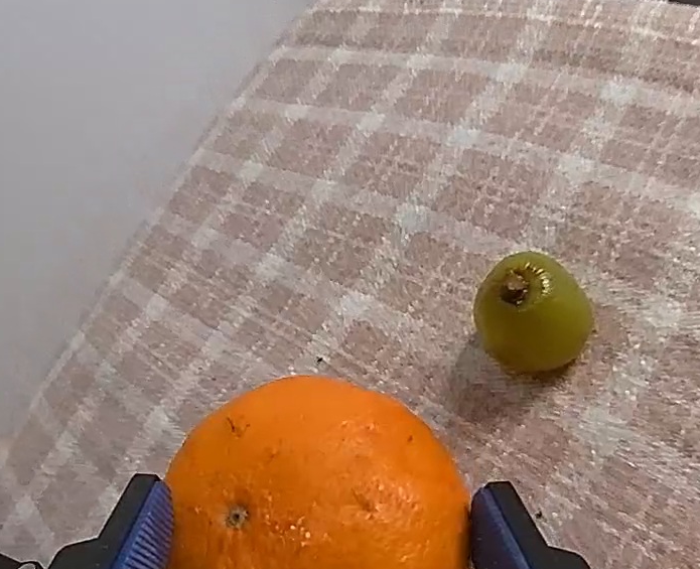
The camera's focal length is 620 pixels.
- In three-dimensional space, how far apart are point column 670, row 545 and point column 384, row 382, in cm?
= 10.2
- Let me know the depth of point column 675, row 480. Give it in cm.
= 13.8
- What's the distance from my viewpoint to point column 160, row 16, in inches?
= 12.4
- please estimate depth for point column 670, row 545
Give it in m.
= 0.130
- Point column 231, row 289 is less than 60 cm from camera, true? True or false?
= True.
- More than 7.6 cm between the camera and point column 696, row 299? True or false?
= True.
